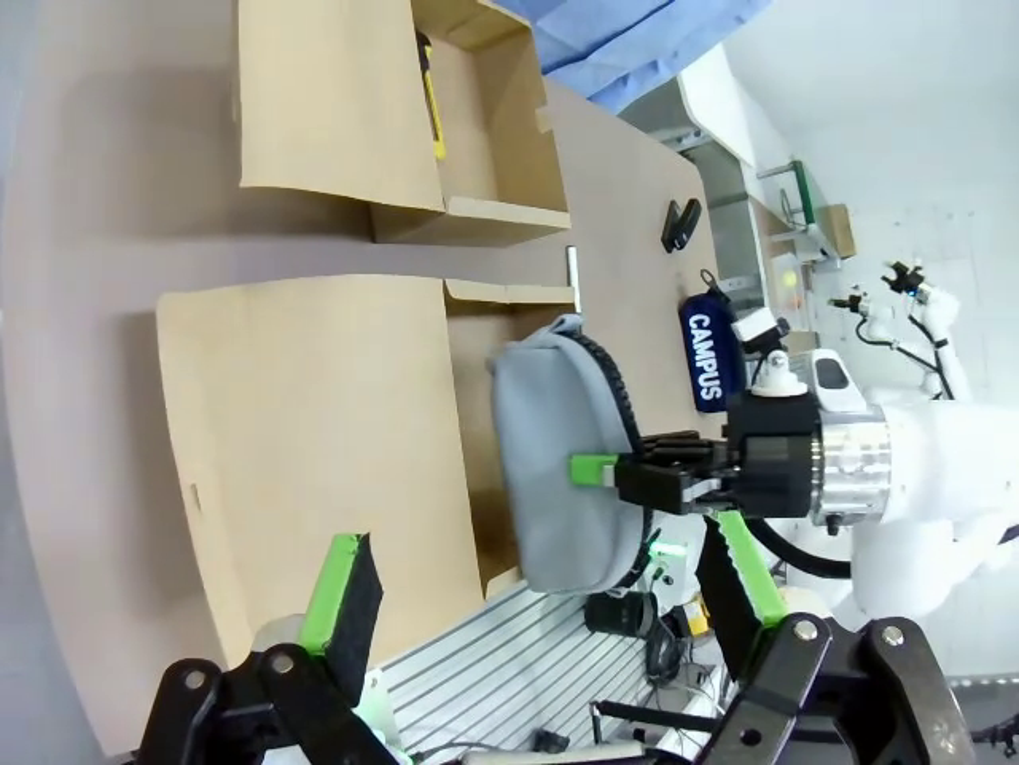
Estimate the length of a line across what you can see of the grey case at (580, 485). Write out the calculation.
True size: about 21.2 cm
Edges: (550, 323), (601, 591)
Size in the image = sqrt((601 - 550)^2 + (591 - 323)^2) = 273 px
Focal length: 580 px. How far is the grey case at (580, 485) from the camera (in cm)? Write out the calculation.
Depth = focal length * true size / size in the image = 580 * 21.2 / 273 = 45.0 cm
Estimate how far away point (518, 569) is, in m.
0.461
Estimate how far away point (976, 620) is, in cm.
219.1
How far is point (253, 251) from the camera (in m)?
0.383
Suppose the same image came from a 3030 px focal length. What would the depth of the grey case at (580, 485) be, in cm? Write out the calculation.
Depth = focal length * true size / size in the image = 3030 * 21.2 / 273 = 235.3 cm
